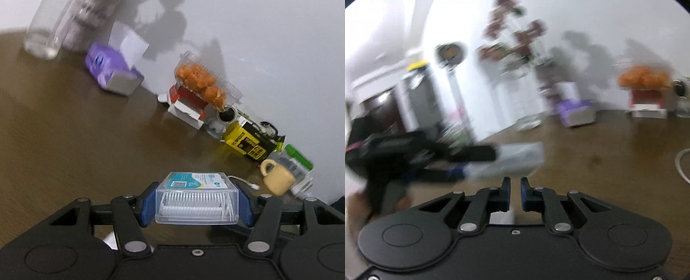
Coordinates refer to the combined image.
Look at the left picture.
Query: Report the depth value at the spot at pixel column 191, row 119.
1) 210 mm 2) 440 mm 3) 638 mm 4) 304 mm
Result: 3
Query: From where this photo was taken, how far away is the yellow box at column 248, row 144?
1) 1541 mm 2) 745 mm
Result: 2
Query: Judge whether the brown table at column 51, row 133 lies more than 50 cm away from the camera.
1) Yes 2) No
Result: 2
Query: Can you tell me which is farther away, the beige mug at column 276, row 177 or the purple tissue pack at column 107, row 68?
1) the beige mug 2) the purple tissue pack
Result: 1
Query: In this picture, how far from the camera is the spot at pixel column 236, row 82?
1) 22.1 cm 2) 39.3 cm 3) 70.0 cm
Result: 3
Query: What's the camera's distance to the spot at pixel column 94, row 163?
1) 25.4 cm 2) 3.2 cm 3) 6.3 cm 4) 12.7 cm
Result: 1
